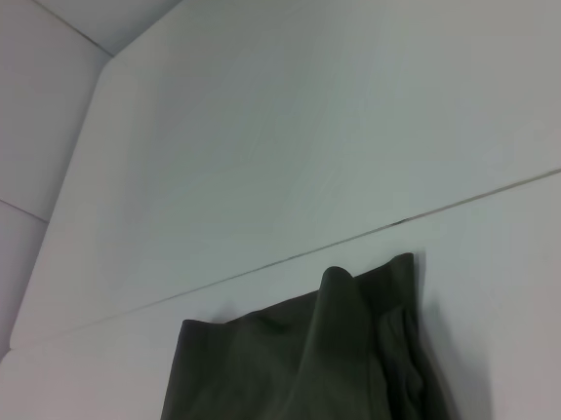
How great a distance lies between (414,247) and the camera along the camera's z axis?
43.0cm

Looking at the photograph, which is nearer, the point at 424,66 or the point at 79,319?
the point at 424,66

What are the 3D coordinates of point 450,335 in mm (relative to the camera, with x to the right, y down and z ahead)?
(108, 80, 377)

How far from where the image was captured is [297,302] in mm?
488

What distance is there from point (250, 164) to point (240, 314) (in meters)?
0.18

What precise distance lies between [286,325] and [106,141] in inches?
23.95

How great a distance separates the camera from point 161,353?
59.3cm

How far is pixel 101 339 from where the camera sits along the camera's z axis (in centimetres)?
69.1

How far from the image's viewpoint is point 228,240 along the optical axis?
23.68 inches

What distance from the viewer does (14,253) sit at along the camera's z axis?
951 mm

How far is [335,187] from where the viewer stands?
1.711 feet

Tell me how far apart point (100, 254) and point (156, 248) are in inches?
5.38

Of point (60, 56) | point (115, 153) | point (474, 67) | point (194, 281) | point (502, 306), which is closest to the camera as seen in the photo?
point (502, 306)

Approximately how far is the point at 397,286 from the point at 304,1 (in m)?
0.43

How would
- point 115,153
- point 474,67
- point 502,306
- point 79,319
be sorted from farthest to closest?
point 115,153
point 79,319
point 474,67
point 502,306

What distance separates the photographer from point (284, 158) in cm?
59.8

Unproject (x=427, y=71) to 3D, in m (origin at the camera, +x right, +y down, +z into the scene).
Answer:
(0.126, -0.119, 0.507)

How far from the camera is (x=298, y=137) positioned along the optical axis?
0.60 m

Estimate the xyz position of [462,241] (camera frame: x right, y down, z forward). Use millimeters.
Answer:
(124, 21, 403)

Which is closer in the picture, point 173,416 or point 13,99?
point 173,416

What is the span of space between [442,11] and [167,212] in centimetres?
38.5

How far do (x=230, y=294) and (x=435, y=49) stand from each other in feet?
0.94
